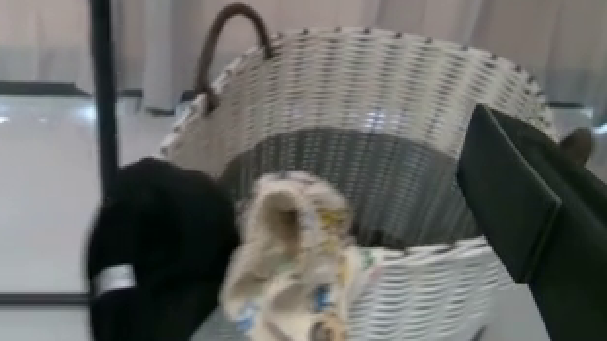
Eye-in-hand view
How far is the point at (336, 332) located from the point at (375, 90)? In meters, please.
0.45
How far is the point at (2, 39) located from the point at (471, 6)? In meters, please.
1.04
How far is the point at (0, 57) located from the point at (268, 78)? In meters, please.
0.92
Does the camera see the point at (336, 332) at a greater distance than the point at (0, 57)? (Y/N)
N
